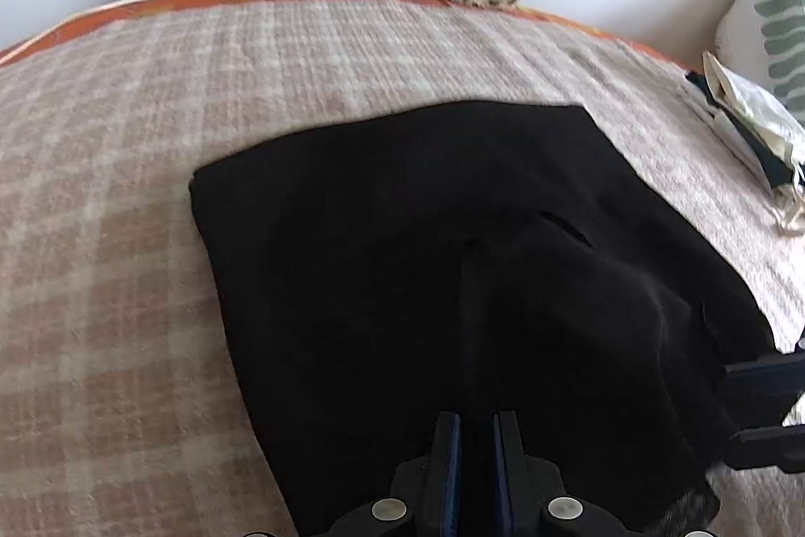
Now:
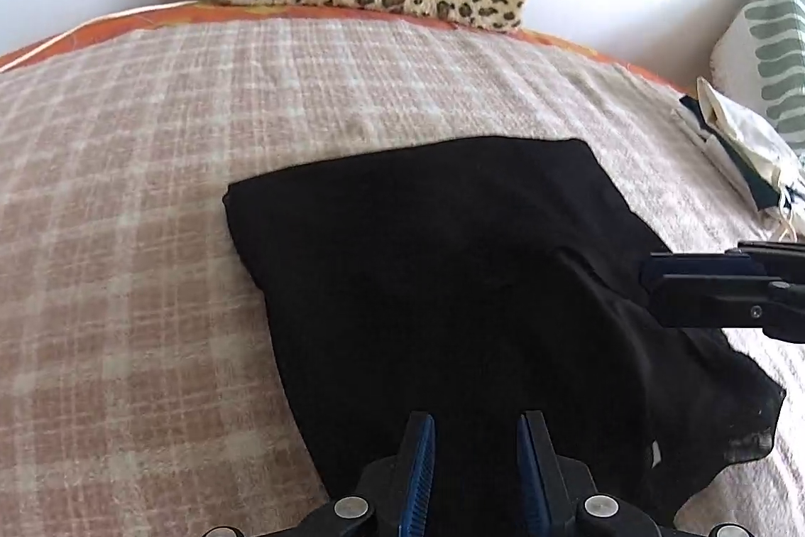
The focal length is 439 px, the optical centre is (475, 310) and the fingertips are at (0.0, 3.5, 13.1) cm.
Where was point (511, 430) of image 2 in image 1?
[488, 427]
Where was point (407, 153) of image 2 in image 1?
[387, 120]
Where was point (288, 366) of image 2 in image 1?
[245, 362]
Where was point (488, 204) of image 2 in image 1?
[472, 171]
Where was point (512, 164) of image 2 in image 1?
[503, 131]
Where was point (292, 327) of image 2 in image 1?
[252, 316]
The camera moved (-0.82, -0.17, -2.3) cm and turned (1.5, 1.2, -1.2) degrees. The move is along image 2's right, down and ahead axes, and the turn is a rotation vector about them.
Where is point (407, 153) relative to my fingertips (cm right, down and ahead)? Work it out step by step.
Match in image 1: (387, 120)
Lens distortion: large, but it mostly cancels out here
Corrected for the turn = (387, 120) rotated by (-1.5, -1.2, 1.2) degrees = (382, 131)
Disparity in x = 382 - 407 = -25 px
Pixels from centre = 382 - 475 = -93 px
Depth = (focal length * move right - pixels from centre * move ahead) / disparity = (439 * (-0.82) - (-93) * (-2.3)) / (-25) = (-359.98 - 213.9) / (-25) = -573.88 / (-25) = 23.0 cm
Right of the camera ~ -3.8 cm
Down from the camera ~ -8.7 cm
Offset = (right, down, depth) - fingertips = (-3.8, -8.7, 23.0) - (0.0, 3.5, 13.1) = (-3.8, -12.2, 9.9) cm
Would closing now pinch that exact spot? no
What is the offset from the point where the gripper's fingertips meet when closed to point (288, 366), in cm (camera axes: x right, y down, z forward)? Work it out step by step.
Match in image 1: (245, 362)
Lens distortion: too large to triangulate
Estimated depth ~ 14.8 cm
Right of the camera ~ -6.8 cm
Down from the camera ~ 2.0 cm
Offset = (right, down, depth) - fingertips = (-6.8, 2.0, 14.8) - (0.0, 3.5, 13.1) = (-6.8, -1.5, 1.7) cm
Would closing now pinch that exact spot? no
